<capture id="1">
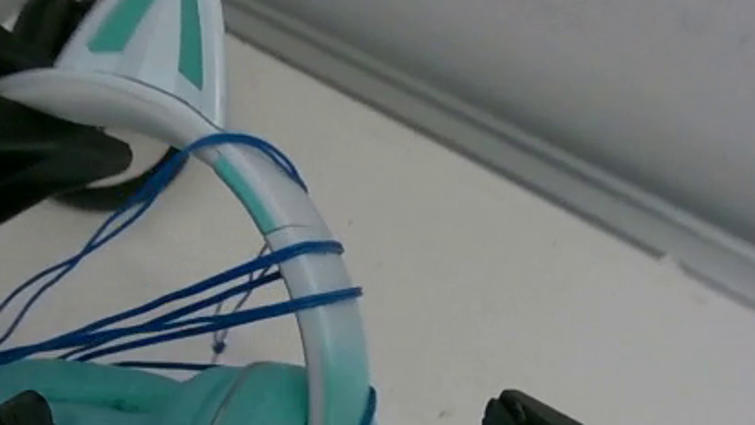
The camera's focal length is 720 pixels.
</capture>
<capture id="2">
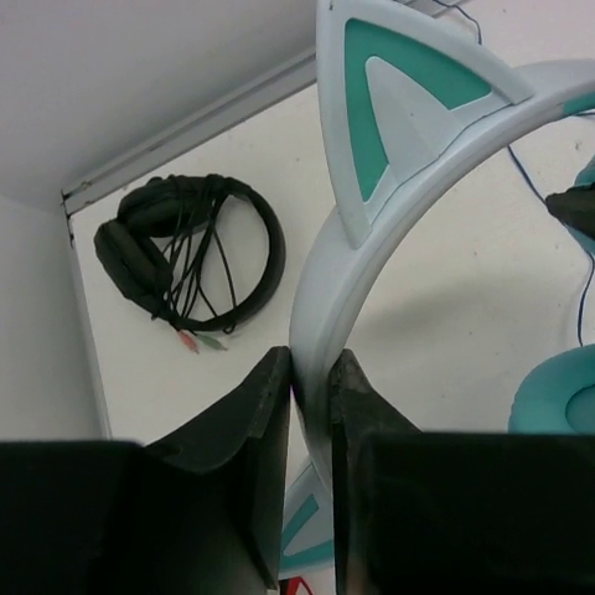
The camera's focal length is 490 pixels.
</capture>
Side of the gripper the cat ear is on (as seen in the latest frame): right
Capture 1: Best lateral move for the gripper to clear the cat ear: right.
